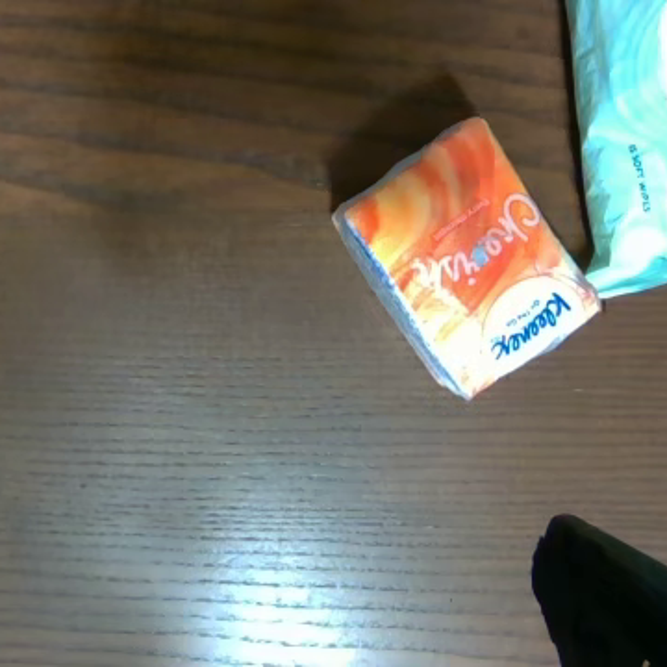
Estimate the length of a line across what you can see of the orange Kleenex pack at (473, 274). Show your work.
Actual size ≈ 7.2 cm
Edges: (402, 163), (529, 360)
Size in the image = sqrt((529 - 402)^2 + (360 - 163)^2) = 234 px
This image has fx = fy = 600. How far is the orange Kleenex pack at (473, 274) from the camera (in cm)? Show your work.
Depth = focal length * actual size / size in the image = 600 * 7.2 / 234 = 18.5 cm
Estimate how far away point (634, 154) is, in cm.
18.4
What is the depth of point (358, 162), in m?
0.206
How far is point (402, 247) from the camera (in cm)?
18.1
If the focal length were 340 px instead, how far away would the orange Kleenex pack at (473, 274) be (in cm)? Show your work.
Depth = focal length * actual size / size in the image = 340 * 7.2 / 234 = 10.5 cm
